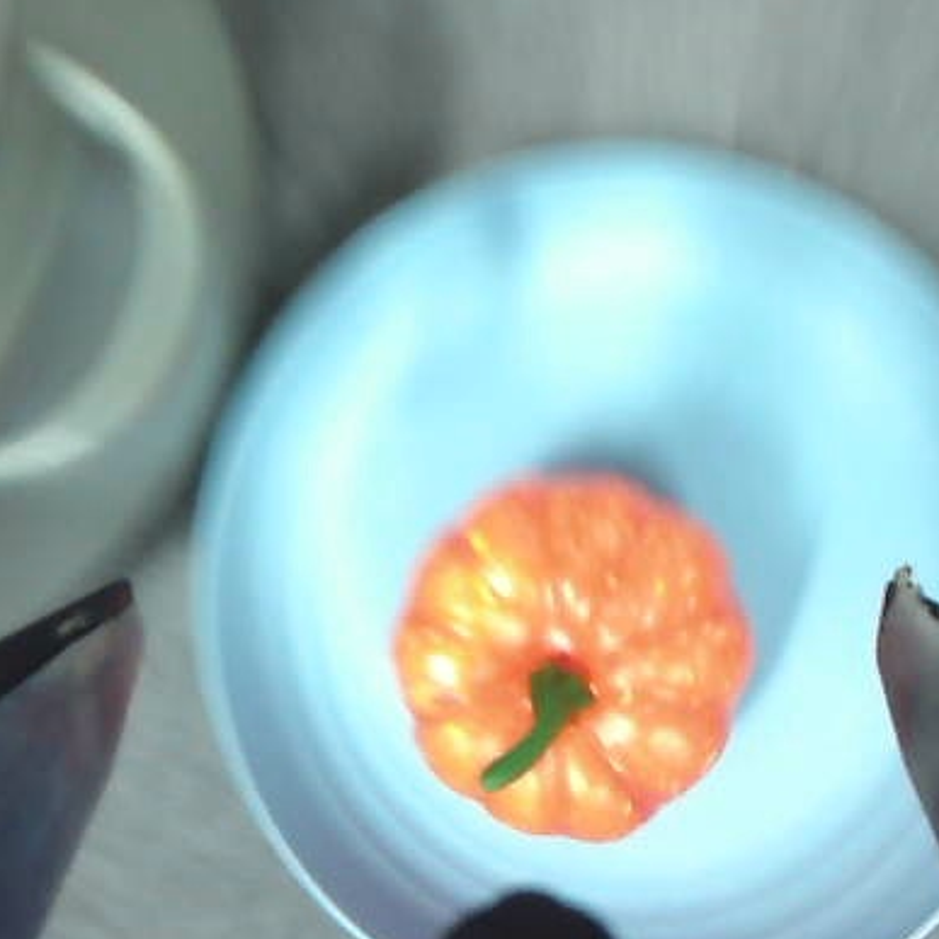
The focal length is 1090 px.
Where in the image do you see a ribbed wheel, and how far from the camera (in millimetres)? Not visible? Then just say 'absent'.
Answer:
absent
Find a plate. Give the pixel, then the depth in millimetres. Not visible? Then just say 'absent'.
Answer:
x=687, y=306, 283 mm
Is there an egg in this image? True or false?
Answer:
False.
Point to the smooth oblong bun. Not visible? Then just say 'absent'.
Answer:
absent
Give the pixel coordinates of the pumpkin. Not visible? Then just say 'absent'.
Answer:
x=568, y=646
